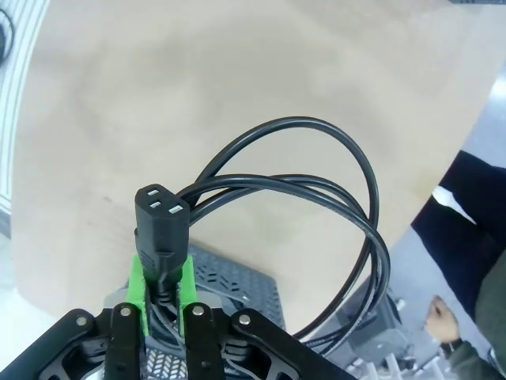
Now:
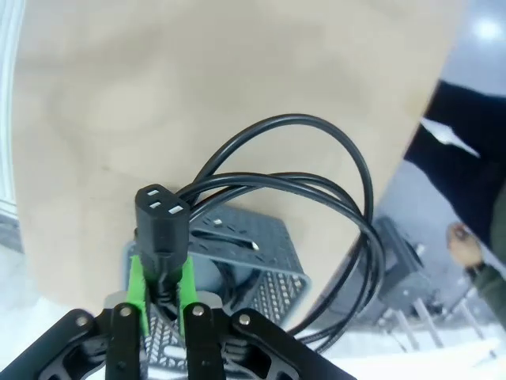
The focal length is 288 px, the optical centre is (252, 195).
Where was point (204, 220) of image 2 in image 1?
[198, 270]
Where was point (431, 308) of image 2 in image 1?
[402, 362]
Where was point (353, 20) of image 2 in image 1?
[382, 97]
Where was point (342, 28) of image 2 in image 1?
[370, 103]
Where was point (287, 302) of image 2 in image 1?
hidden
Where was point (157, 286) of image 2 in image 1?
on the gripper
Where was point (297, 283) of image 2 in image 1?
hidden
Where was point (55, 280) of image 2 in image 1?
[38, 287]
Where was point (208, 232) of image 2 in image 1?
[202, 286]
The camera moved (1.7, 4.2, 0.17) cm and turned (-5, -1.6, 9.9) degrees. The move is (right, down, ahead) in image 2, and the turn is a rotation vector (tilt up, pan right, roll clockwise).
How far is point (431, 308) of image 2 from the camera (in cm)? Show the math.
In image 1: (402, 362)
Lens distortion: too large to triangulate
Depth ≈ 199.5 cm
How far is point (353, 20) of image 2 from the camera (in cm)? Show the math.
In image 1: (382, 97)
Lens distortion: too large to triangulate
Depth ≈ 29.0 cm
